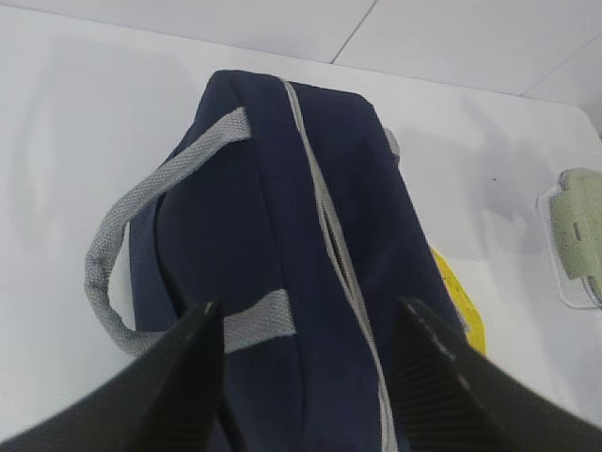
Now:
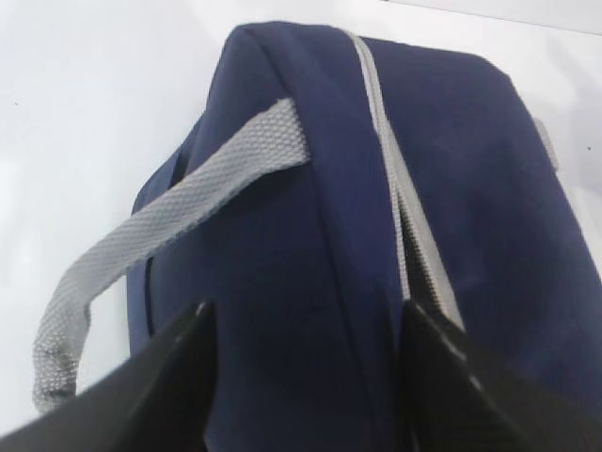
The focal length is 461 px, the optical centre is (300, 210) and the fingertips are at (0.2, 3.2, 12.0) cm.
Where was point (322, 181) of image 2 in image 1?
[260, 148]
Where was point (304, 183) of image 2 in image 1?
[249, 148]
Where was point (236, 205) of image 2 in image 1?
[213, 162]
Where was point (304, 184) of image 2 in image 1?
[249, 149]
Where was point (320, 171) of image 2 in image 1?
[259, 144]
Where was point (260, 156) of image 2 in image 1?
[225, 134]
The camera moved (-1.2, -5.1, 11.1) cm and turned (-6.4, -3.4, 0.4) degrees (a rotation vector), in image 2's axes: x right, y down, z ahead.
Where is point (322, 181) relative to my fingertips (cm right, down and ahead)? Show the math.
Match in image 1: (260, 148)
Lens distortion: small
Corrected for the turn = (260, 148) rotated by (6.4, 3.4, -0.4) degrees = (286, 95)
Disparity in y = 95 − 181 = -86 px
Pixels from centre = 95 − 210 = -115 px
Depth = (focal length × move down − pixels from centre × move ahead) / disparity = (461 × (-5.1) − (-115) × 11.1) / (-86) = (-2351.1 − (-1276.5)) / (-86) = -1074.6 / (-86) = 12.5 cm
Right of the camera = (x − centre x) × depth / focal length = (322 − 300) × 12.5 / 461 = 0.6 cm
Down from the camera = (y − centre y) × depth / focal length = (181 − 210) × 12.5 / 461 = -0.8 cm
Offset = (right, down, depth) − fingertips = (0.6, -0.8, 12.5) − (0.2, 3.2, 12.0) = (0.4, -4.0, 0.5) cm
Between the fingers? no
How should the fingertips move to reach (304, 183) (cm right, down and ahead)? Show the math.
Match in image 1: (249, 148)
Lens distortion: small
Corrected for the turn = (249, 148) rotated by (6.4, 3.4, -0.4) degrees = (275, 95)
Disparity in y = 95 − 183 = -88 px
Pixels from centre = 95 − 210 = -115 px
Depth = (focal length × move down − pixels from centre × move ahead) / disparity = (461 × (-5.1) − (-115) × 11.1) / (-88) = (-2351.1 − (-1276.5)) / (-88) = -1074.6 / (-88) = 12.2 cm
Right of the camera = (x − centre x) × depth / focal length = (304 − 300) × 12.2 / 461 = 0.1 cm
Down from the camera = (y − centre y) × depth / focal length = (183 − 210) × 12.2 / 461 = -0.7 cm
Offset = (right, down, depth) − fingertips = (0.1, -0.7, 12.2) − (0.2, 3.2, 12.0) = (-0.1, -3.9, 0.2) cm
Between the fingers? no
